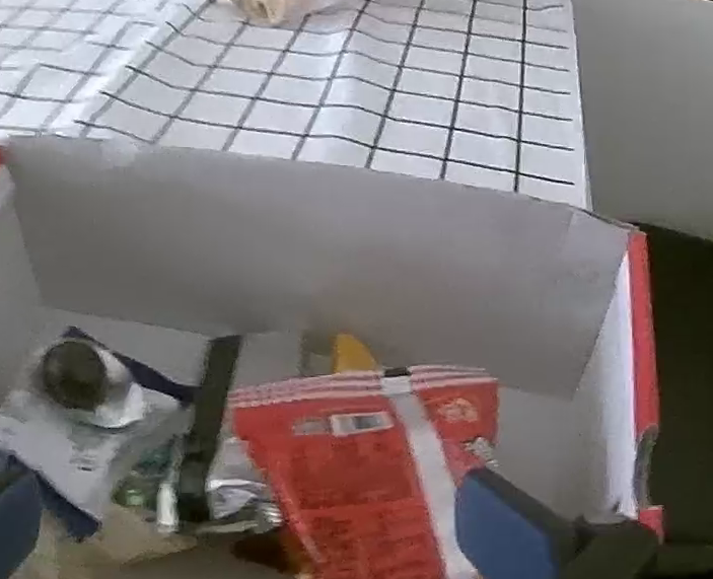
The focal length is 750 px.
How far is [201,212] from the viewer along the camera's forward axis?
31.1cm

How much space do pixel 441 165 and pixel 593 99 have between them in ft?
1.375

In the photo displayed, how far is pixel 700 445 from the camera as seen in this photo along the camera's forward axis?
700mm

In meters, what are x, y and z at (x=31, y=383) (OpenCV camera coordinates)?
(-0.120, 0.035, 0.262)

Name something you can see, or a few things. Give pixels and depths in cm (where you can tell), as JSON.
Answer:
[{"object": "white cardboard box", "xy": [318, 261], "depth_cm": 31.8}, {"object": "red snack bag", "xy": [368, 483], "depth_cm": 23.3}, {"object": "yellow packet", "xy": [354, 351]}, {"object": "blue-and-white cookie packet", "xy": [73, 423], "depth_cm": 25.5}]

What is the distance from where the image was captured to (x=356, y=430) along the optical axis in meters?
0.253

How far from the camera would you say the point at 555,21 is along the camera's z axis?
2.051ft

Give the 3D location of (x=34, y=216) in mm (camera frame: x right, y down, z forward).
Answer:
(-148, -34, 326)

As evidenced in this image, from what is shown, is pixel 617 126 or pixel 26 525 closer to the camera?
pixel 26 525

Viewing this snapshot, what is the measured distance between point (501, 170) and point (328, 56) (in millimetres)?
179

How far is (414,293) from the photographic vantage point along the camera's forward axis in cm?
32.1

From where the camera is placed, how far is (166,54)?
21.79 inches

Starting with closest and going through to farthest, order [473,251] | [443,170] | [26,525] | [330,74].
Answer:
[26,525] < [473,251] < [443,170] < [330,74]

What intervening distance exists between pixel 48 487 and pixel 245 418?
7.5 centimetres

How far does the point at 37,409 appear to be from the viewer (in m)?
0.255

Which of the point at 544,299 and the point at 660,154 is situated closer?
the point at 544,299

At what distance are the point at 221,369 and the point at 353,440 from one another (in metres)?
0.088

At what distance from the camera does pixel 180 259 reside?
0.331m
